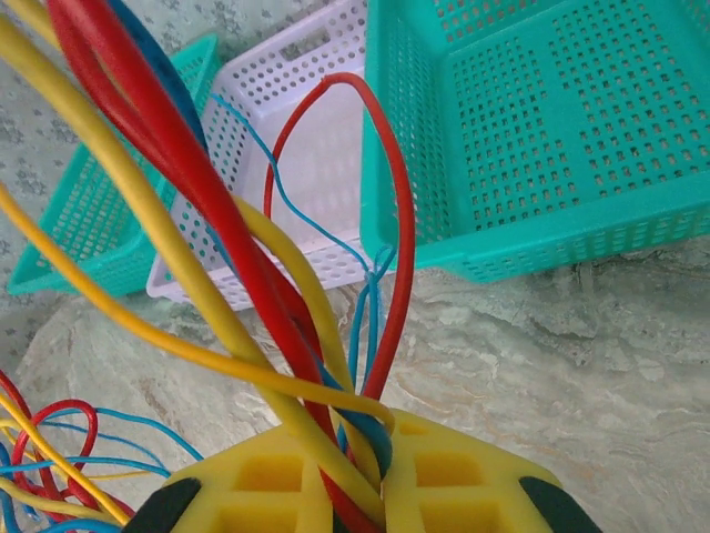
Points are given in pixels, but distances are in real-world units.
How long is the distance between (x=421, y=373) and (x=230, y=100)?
17.39 inches

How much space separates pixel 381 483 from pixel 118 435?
484 millimetres

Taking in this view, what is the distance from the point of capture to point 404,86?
36.9 cm

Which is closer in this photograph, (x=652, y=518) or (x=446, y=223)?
(x=652, y=518)

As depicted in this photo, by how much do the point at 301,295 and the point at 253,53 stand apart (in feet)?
1.812

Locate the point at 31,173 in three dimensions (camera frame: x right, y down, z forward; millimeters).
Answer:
(-546, -157, 721)

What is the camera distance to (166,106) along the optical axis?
0.045m

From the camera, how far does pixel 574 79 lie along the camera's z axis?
1.200 ft

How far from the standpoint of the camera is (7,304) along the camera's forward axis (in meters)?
0.678

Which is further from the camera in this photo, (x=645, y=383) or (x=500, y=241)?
(x=645, y=383)

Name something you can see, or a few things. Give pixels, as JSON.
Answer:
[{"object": "cables", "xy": [200, 189]}]

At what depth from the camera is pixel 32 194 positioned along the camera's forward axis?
0.720 m

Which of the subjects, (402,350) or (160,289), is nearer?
(402,350)

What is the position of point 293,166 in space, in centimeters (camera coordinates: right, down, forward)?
(-7.5, -12.0, 51.5)

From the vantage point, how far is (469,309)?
0.320 metres

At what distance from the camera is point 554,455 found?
0.250 metres

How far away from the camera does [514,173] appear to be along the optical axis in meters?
0.355

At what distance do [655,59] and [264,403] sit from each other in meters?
0.422
